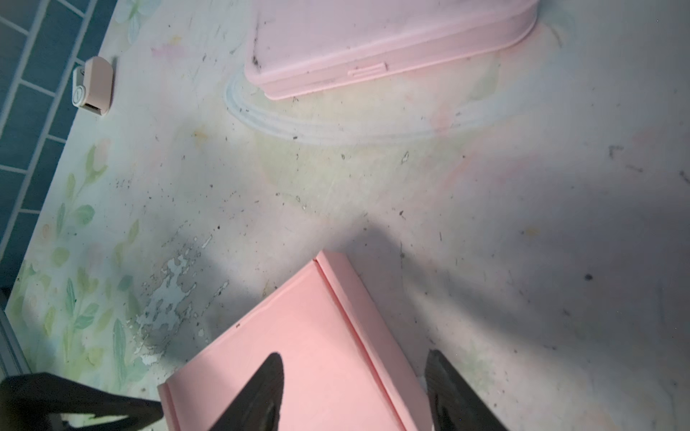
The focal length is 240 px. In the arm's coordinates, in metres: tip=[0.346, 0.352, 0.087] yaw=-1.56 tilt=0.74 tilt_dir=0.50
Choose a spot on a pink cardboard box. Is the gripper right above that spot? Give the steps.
Pink cardboard box: at (353, 387)
Where the gripper would land: (376, 339)
Offset right in the image ≈ -0.011 m
Offset up in the image ≈ -0.022 m
Image right, in the arm's axes = (cos(yaw), sin(yaw)) = (cos(-1.56), sin(-1.56)) = (0.011, -1.000)
Image up, in the arm's axes = (-sin(yaw), cos(yaw)) = (1.000, 0.011)
Move = offset right × image right + offset up × image up = -0.011 × (0.011, -1.000) + (-0.022) × (1.000, 0.011) = (-0.022, 0.011) m
Target = tip + move = (0.346, 0.352) + (-0.022, 0.011) = (0.324, 0.363) m
Length of the move = √((-0.022)² + 0.011²) = 0.025 m
Lined up (within 0.02 m)? 0.025 ≥ 0.02, so no
